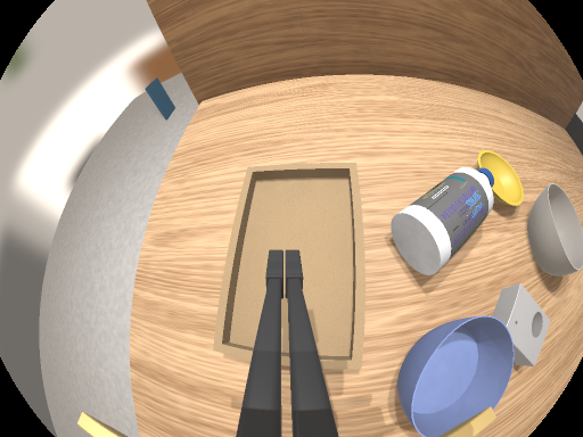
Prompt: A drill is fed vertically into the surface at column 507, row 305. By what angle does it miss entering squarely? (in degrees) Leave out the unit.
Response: 89

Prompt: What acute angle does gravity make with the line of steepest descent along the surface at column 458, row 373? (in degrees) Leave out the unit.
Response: 90

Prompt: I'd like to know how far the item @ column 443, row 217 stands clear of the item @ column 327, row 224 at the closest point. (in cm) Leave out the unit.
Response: 2.8

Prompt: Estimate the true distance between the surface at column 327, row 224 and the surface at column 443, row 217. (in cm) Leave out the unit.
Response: 11.2

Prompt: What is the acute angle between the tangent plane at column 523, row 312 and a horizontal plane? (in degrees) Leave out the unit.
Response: 0

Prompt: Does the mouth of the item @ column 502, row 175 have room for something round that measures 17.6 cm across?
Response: No.

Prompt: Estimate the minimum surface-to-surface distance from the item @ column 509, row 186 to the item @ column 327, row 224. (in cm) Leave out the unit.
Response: 18.3

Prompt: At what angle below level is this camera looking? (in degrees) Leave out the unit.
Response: 61

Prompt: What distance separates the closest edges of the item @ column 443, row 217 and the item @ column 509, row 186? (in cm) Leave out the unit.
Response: 0.8

